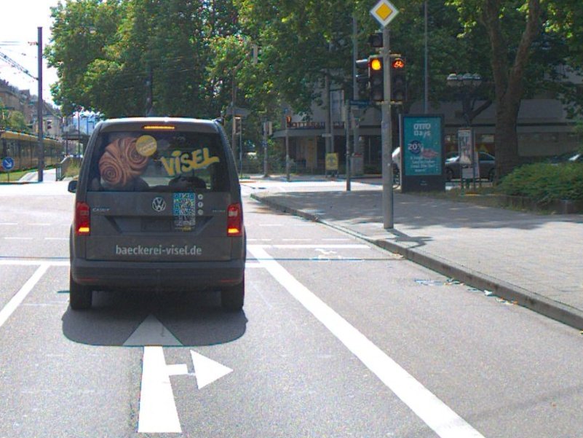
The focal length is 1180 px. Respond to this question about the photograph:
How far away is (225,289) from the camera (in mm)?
11746

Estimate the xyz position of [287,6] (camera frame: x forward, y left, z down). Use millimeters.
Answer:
(43084, 135, -7449)

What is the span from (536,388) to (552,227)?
1326 centimetres

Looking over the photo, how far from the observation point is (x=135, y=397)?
7.45 m

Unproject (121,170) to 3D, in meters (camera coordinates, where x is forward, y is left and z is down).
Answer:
(10.92, 1.60, -0.43)

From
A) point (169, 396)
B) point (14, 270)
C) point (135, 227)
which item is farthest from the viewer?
point (14, 270)

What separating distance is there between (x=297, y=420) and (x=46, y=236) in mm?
14445

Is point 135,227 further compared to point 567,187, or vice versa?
point 567,187

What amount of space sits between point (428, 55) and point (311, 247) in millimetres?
52616

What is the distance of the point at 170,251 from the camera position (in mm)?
10927

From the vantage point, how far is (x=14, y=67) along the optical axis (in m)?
62.2

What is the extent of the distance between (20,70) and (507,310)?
53.7 m

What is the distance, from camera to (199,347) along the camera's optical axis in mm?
9351

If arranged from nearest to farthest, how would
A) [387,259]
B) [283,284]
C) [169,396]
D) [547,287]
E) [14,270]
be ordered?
1. [169,396]
2. [547,287]
3. [283,284]
4. [14,270]
5. [387,259]

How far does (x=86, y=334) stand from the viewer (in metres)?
9.92

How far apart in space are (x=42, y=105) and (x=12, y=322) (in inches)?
2094

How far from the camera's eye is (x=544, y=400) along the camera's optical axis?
7708 mm

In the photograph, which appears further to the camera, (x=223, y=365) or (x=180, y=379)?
(x=223, y=365)

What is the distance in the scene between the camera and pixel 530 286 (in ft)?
42.4

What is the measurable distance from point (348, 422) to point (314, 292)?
244 inches

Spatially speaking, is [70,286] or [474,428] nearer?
[474,428]

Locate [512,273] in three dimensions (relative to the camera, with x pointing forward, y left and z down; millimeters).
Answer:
(14093, -2565, 600)

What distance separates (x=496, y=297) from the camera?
13.1 metres
